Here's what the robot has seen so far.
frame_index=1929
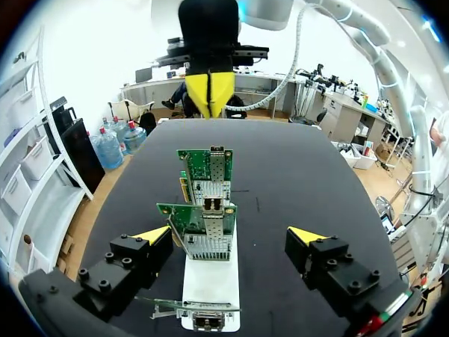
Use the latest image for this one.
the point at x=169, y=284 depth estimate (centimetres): 17.8
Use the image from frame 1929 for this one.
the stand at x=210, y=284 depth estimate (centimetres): 17.6
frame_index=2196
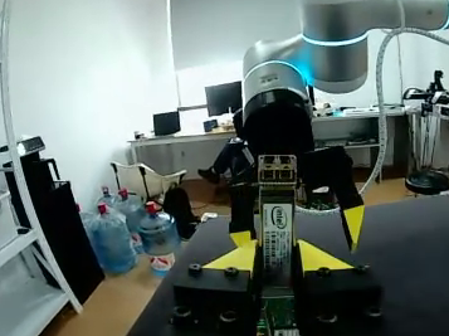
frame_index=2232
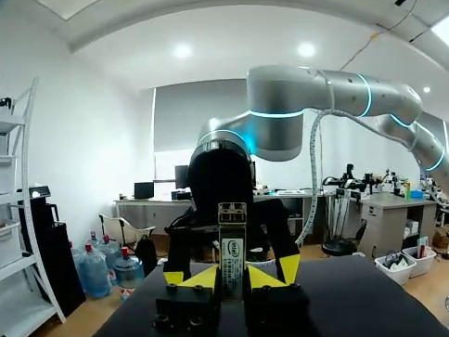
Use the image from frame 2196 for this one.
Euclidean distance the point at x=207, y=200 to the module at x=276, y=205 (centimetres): 273.7
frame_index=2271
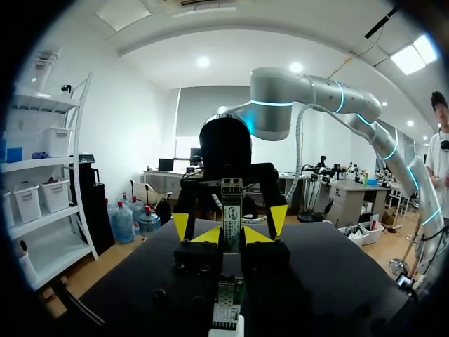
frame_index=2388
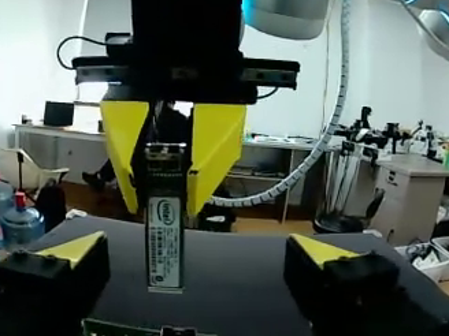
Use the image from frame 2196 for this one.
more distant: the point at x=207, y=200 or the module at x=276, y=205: point at x=207, y=200
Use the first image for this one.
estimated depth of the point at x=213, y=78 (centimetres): 12.6
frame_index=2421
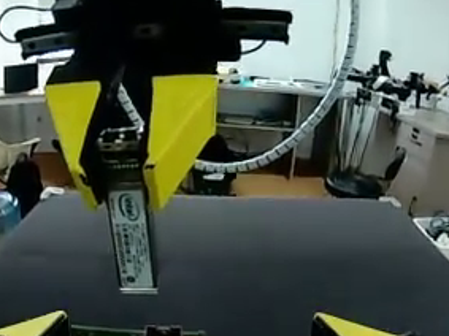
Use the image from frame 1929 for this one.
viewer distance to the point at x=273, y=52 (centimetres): 207.3
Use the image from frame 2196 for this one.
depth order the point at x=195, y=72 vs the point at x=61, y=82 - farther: point at x=195, y=72
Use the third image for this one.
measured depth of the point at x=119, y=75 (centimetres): 241.6
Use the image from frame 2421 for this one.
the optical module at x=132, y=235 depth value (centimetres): 10.6
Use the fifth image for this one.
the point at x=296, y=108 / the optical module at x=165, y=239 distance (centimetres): 291.6
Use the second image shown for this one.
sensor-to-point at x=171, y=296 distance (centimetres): 43.6
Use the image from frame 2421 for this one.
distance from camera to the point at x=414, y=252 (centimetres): 46.1
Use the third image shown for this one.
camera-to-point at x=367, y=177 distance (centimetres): 168.6
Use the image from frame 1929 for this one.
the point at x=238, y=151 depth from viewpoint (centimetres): 43.8
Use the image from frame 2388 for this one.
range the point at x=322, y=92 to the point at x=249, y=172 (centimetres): 113.8
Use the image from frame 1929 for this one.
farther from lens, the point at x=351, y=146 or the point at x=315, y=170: point at x=351, y=146
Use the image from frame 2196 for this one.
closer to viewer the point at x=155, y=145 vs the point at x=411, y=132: point at x=411, y=132
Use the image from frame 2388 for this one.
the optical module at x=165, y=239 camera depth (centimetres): 9.7
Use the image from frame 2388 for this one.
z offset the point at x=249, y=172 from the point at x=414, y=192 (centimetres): 110.3
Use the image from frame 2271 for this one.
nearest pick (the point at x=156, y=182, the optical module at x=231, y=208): optical module at x=231, y=208
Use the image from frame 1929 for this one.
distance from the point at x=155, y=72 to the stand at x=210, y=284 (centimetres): 318.6
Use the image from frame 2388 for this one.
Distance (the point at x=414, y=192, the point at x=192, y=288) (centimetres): 178.9
